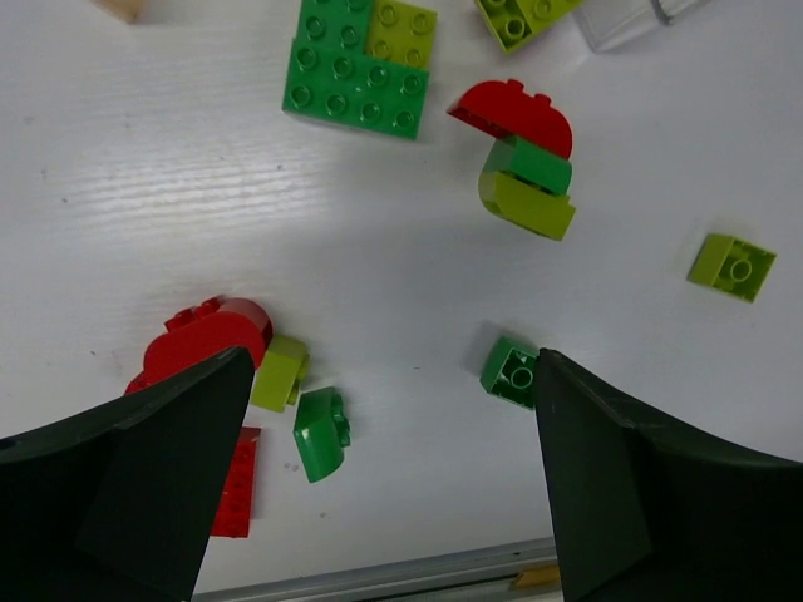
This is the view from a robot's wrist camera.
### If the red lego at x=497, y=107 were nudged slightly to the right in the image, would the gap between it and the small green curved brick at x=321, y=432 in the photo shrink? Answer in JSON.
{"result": "no"}

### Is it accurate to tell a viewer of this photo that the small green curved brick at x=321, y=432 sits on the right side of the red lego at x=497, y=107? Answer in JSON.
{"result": "no"}

